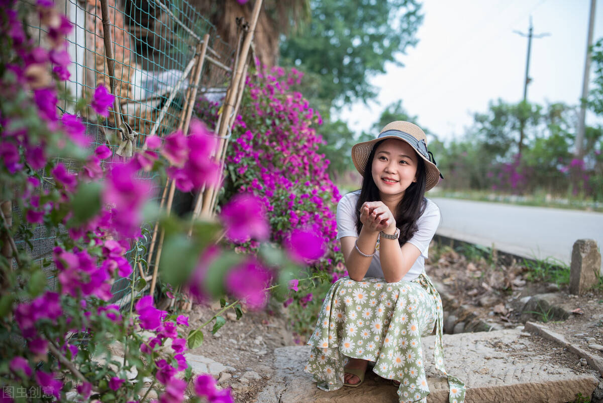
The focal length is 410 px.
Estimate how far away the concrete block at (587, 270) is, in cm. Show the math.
Opposite edges: (587, 239), (583, 294)
True size ≈ 30.0 cm
Size in the image = √((587 - 583)² + (294 - 239)²) = 55 px
Depth = focal length · true size / size in the image = 410 · 30.0 / 55 = 223.6 cm
